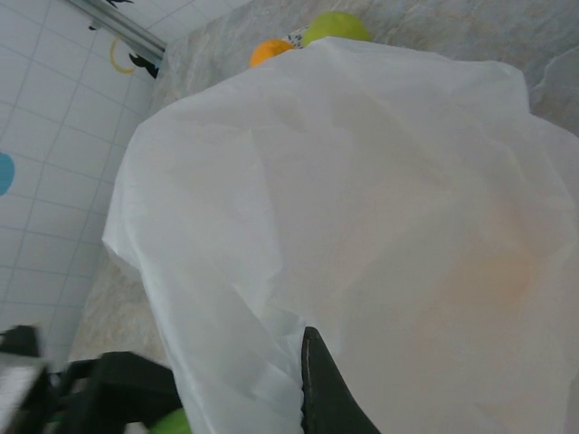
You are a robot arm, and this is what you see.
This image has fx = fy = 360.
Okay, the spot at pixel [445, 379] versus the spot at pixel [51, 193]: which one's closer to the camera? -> The spot at pixel [445, 379].
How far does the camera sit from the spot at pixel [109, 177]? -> 758 millimeters.
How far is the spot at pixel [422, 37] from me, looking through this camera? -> 334 millimeters.
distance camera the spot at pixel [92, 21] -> 711 millimeters.
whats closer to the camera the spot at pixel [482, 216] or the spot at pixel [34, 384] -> The spot at pixel [34, 384].
